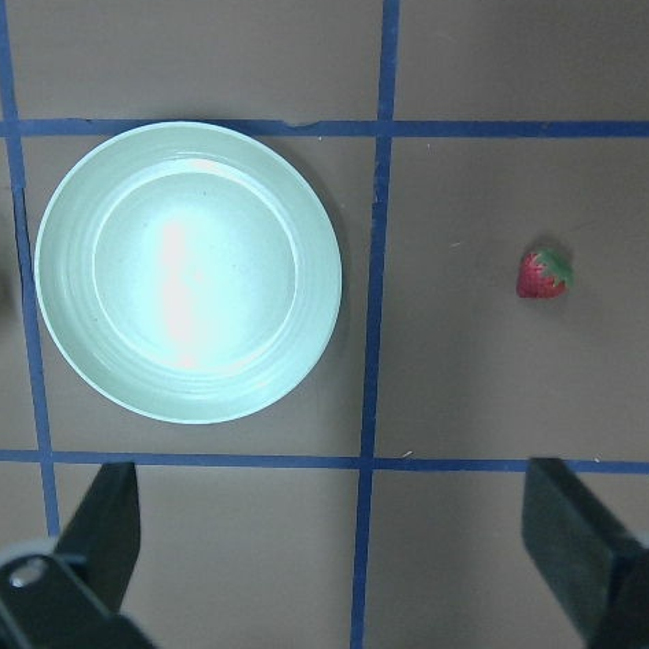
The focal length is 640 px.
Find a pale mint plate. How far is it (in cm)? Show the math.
Pixel: (188, 257)
Endpoints: (36, 273), (340, 273)
Size in pixels = 340 - 36 = 304 px
True size ≈ 19.6 cm
Depth = focal length × true size / size in pixels = 640 × 19.6 / 304 = 41.3 cm
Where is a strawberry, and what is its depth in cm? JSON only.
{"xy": [545, 272], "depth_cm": 39.7}
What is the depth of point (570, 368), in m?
0.44
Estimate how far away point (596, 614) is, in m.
0.10
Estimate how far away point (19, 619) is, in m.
0.09
